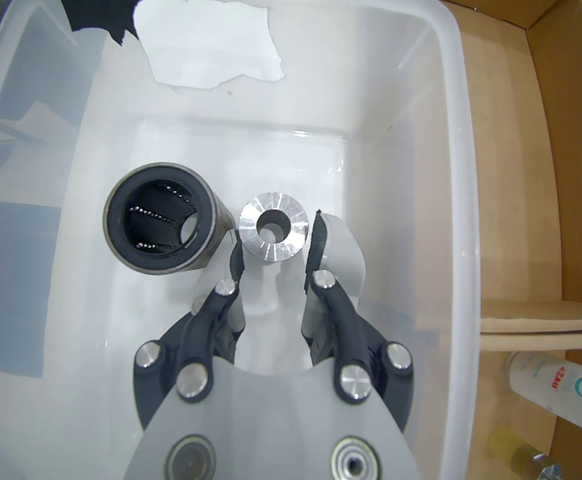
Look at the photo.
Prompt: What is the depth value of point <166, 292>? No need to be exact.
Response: 16cm

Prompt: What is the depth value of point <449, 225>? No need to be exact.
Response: 8cm

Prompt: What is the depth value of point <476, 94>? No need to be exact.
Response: 19cm

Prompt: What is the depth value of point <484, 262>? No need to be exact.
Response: 17cm

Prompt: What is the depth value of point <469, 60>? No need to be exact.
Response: 20cm

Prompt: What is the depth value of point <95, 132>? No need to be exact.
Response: 16cm

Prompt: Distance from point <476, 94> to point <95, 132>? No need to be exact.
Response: 34cm

